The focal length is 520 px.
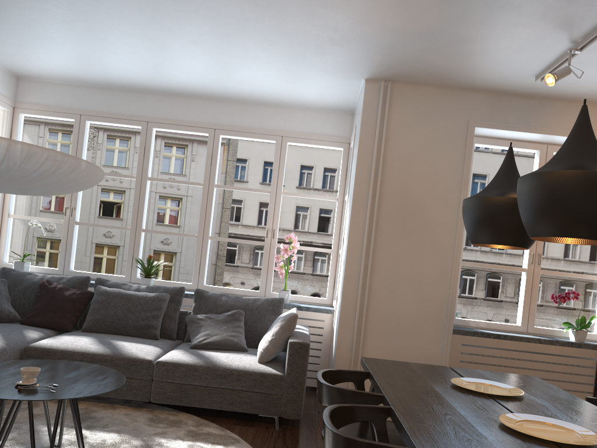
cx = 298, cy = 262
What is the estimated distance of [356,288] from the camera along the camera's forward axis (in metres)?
4.28

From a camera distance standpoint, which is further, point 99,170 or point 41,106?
point 41,106

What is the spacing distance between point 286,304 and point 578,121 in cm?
333

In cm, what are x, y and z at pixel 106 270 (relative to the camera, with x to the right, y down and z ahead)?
(-2248, 89, 6052)

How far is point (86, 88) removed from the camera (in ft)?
17.3

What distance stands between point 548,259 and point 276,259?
48496 millimetres

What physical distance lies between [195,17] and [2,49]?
216 cm

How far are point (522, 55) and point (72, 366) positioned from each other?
3529mm

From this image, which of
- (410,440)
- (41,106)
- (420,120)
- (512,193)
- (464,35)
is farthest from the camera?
(41,106)

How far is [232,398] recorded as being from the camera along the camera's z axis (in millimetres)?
3706

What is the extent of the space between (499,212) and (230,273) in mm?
58541

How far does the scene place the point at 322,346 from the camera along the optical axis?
16.1 feet

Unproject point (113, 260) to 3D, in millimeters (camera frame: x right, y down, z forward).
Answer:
(-21753, -274, 60588)

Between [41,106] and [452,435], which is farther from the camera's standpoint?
[41,106]

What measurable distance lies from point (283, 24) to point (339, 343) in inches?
96.5

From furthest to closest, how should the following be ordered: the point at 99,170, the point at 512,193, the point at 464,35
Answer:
the point at 464,35 → the point at 99,170 → the point at 512,193

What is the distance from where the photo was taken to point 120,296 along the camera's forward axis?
4.48 meters

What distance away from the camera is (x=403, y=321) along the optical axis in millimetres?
4273

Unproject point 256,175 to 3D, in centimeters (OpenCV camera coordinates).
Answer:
(-496, -1027, 6053)

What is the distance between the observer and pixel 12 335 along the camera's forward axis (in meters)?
3.88

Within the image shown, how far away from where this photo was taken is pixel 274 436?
3.59 meters

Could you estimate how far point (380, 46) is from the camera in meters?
3.62

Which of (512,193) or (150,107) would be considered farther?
(150,107)
